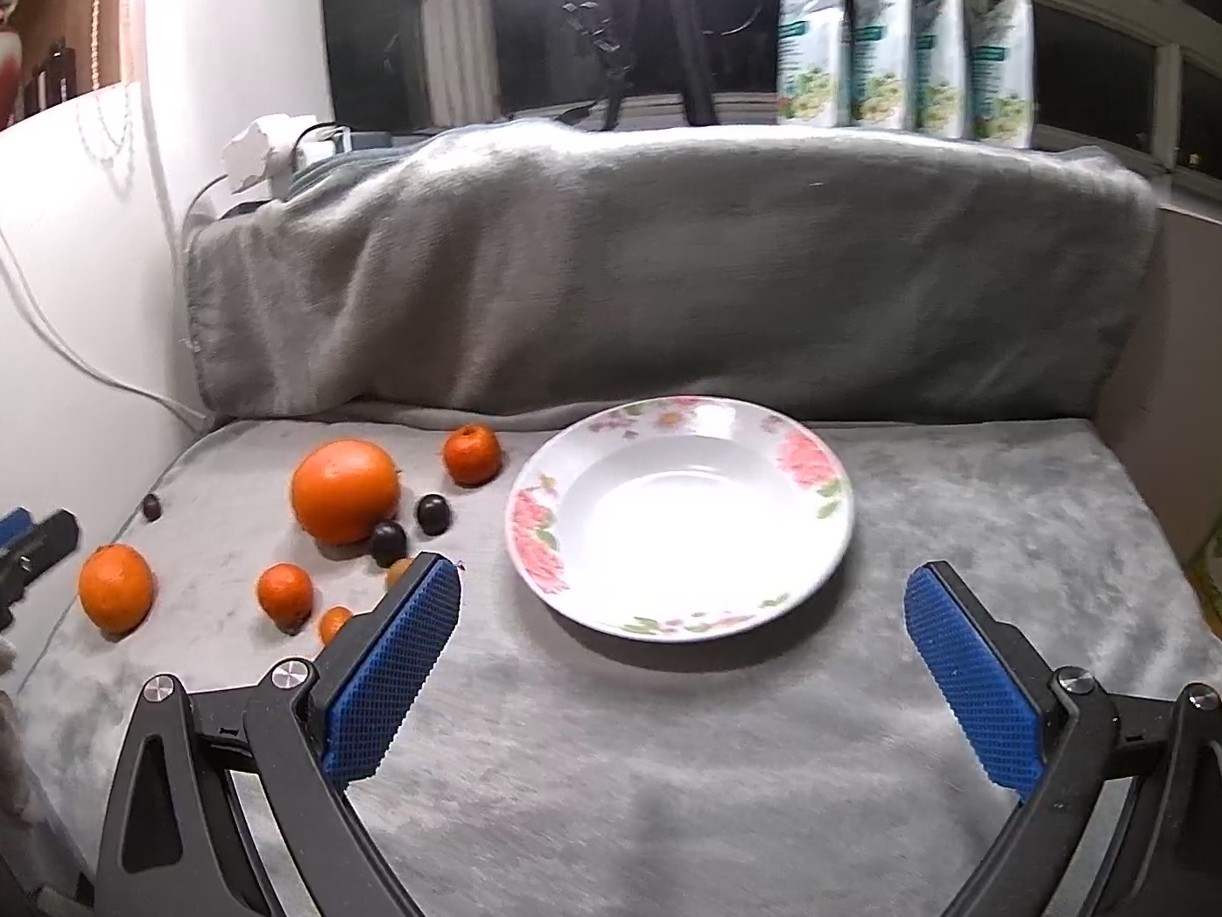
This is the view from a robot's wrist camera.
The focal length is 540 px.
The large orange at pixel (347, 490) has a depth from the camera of 272 millimeters.
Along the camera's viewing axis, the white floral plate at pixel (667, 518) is 298 millimeters out.
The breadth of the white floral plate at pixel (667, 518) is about 177 millimeters.
